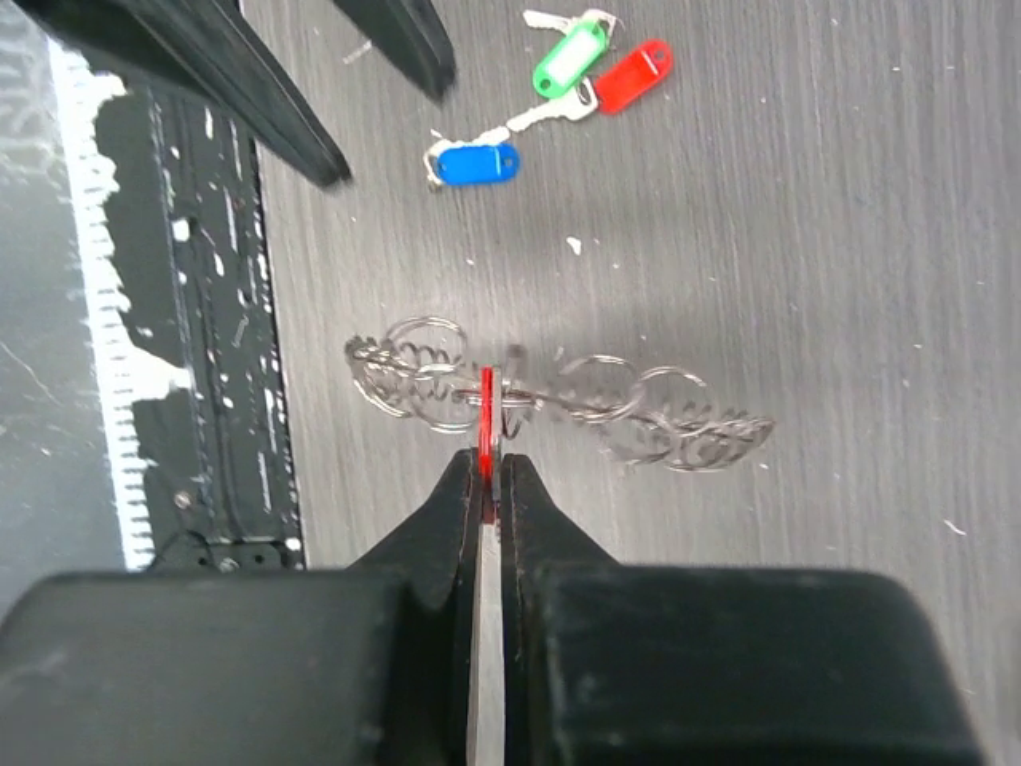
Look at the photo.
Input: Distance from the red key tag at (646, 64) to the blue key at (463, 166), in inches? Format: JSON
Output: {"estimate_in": 4.6}
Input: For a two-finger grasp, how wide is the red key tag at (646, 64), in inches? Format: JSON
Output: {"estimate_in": 0.9}
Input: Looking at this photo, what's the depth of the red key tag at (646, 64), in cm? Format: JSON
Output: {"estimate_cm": 34.6}
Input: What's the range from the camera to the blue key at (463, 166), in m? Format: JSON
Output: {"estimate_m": 0.367}
